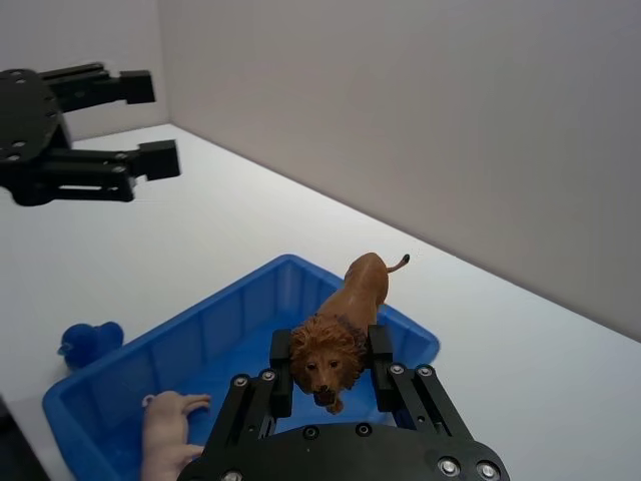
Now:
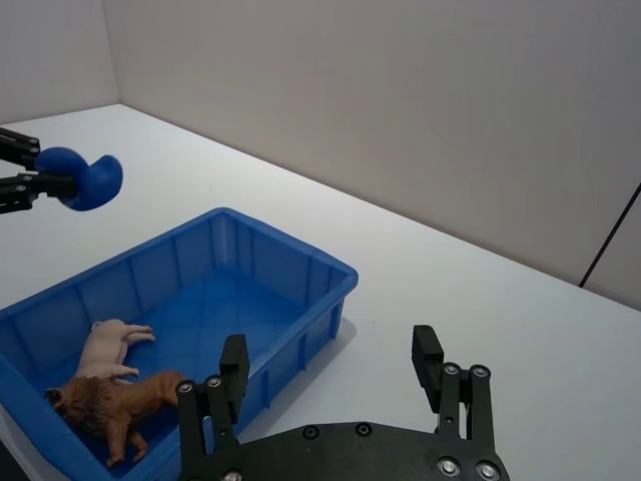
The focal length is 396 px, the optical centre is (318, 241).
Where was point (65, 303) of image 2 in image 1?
[137, 362]
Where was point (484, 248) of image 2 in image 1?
[553, 300]
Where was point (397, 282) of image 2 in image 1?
[465, 338]
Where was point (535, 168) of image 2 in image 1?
[622, 224]
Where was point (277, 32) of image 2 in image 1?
[342, 64]
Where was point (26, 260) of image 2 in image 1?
[86, 295]
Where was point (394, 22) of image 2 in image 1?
[472, 62]
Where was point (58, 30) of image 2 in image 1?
[118, 52]
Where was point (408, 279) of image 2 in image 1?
[477, 335]
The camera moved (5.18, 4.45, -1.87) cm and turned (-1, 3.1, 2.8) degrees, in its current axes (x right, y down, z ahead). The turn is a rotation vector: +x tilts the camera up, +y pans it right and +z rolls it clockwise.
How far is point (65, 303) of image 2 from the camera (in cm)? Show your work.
Same point in image 1: (137, 362)
Lens distortion: small
With the camera's turn undone = (137, 362) rotated by (1, -3.1, -2.8) degrees = (118, 367)
Parallax in y = 367 - 303 = 64 px
Pixels from centre = 367 - 241 = 126 px
Depth = (focal length * move down - pixels from centre * move ahead) / parallax = (396 * 4.45 - 126 * (-1.87)) / 64 = (1762.2 - (-235.62)) / 64 = 1997.82 / 64 = 31.2 cm
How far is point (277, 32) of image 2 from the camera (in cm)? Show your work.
Same point in image 1: (342, 64)
Lens distortion: small
With the camera's turn undone = (342, 64) rotated by (1, -3.1, -2.8) degrees = (312, 55)
Parallax in x = 312 - 277 = 35 px
Pixels from centre = 312 - 318 = -6 px
Depth = (focal length * move right - pixels from centre * move ahead) / parallax = (396 * 5.18 - (-6) * (-1.87)) / 35 = (2051.28 - 11.22) / 35 = 2040.06 / 35 = 58.3 cm
